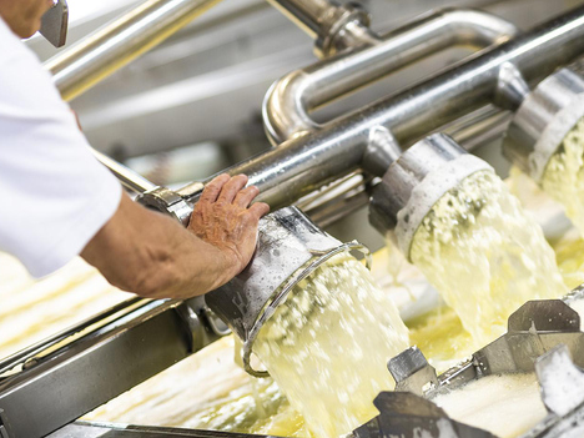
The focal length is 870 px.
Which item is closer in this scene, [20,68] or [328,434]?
[20,68]

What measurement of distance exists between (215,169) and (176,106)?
440 millimetres

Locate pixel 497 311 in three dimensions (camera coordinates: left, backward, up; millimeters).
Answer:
(-348, -1473, -157)

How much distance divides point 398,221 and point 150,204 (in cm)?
43

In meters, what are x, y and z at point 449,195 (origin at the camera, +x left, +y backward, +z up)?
(-0.27, -1.46, 0.04)

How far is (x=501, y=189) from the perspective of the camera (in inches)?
59.3

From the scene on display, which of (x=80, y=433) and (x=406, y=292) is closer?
(x=80, y=433)

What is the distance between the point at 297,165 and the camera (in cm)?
151

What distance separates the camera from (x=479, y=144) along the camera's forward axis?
2.02 metres

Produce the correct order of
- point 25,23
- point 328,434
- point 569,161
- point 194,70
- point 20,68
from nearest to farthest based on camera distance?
point 20,68, point 25,23, point 328,434, point 569,161, point 194,70

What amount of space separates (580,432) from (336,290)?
483mm

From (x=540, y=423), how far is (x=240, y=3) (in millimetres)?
4078

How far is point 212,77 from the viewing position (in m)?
5.04

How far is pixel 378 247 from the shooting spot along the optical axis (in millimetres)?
1958

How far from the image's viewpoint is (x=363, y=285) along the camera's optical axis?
1.31 meters

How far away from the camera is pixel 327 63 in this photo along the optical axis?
1.87m

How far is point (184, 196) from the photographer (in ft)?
4.54

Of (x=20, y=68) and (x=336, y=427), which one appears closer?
(x=20, y=68)

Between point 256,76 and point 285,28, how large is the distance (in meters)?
0.30

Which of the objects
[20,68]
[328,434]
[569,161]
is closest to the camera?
[20,68]

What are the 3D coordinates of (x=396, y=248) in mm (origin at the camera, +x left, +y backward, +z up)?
(-189, -1572, -54)

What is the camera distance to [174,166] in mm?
5419

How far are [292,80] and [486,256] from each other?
581mm
